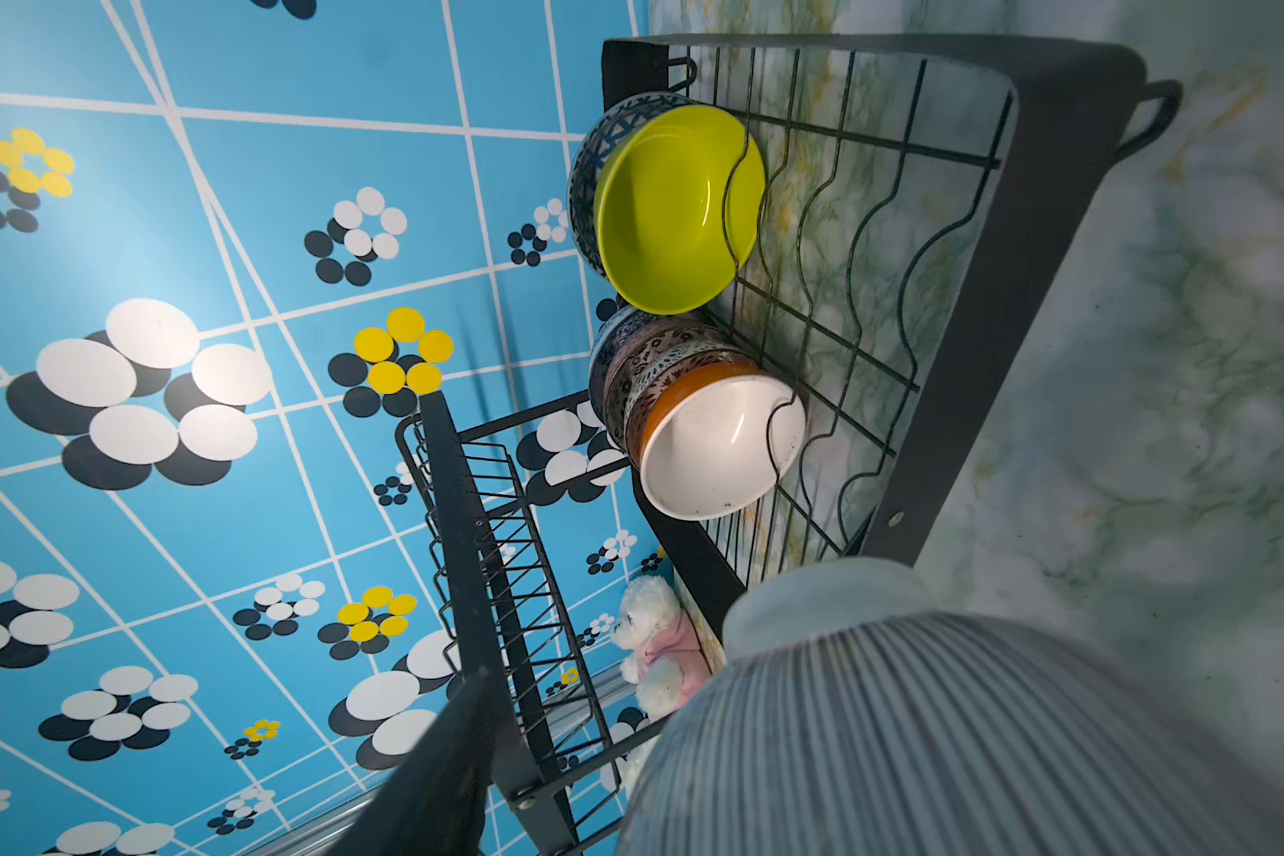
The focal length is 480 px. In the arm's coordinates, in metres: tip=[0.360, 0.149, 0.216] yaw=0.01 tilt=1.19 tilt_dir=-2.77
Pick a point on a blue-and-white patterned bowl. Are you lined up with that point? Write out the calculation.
Blue-and-white patterned bowl: at (624, 119)
Where the gripper would land if it went straight down: (1236, 405)
Gap right in the image ≈ -0.258 m
Gap up in the image ≈ 0.020 m
Image right, in the arm's axes = (cos(yaw), sin(yaw)) = (cos(0.01), sin(0.01)) = (1.000, 0.010)
Image up, in the arm's axes = (-sin(yaw), cos(yaw)) = (-0.010, 1.000)
Move = gap right × image right + gap up × image up = -0.258 × (1.000, 0.010) + 0.020 × (-0.010, 1.000) = (-0.258, 0.017) m
New position = tip + move = (0.360, 0.149) + (-0.258, 0.017) = (0.102, 0.166) m
Length of the move = √((-0.258)² + 0.017²) = 0.259 m
Lined up (within 0.02 m)? 0.259 ≥ 0.02, so no
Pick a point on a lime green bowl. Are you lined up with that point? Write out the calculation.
Lime green bowl: at (658, 201)
Where the gripper would land if it went straight down: (1236, 405)
Gap right in the image ≈ -0.265 m
Gap up in the image ≈ -0.031 m, ignoring height (the point only appears above the landing spot because of the viewpoint)
Image right, in the arm's axes = (cos(yaw), sin(yaw)) = (cos(0.01), sin(0.01)) = (1.000, 0.010)
Image up, in the arm's axes = (-sin(yaw), cos(yaw)) = (-0.010, 1.000)
Move = gap right × image right + gap up × image up = -0.265 × (1.000, 0.010) + (-0.031) × (-0.010, 1.000) = (-0.265, -0.034) m
New position = tip + move = (0.360, 0.149) + (-0.265, -0.034) = (0.095, 0.115) m
Length of the move = √((-0.265)² + (-0.034)²) = 0.267 m
Lined up (within 0.02 m)? 0.267 ≥ 0.02, so no
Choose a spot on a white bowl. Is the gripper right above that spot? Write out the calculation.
White bowl: at (706, 466)
Where the gripper would land if it went straight down: (1236, 405)
Gap right in the image ≈ -0.169 m
Gap up in the image ≈ -0.184 m
Image right, in the arm's axes = (cos(yaw), sin(yaw)) = (cos(0.01), sin(0.01)) = (1.000, 0.010)
Image up, in the arm's axes = (-sin(yaw), cos(yaw)) = (-0.010, 1.000)
Move = gap right × image right + gap up × image up = -0.169 × (1.000, 0.010) + (-0.184) × (-0.010, 1.000) = (-0.167, -0.186) m
New position = tip + move = (0.360, 0.149) + (-0.167, -0.186) = (0.193, -0.037) m
Length of the move = √((-0.167)² + (-0.186)²) = 0.250 m
Lined up (within 0.02 m)? 0.250 ≥ 0.02, so no
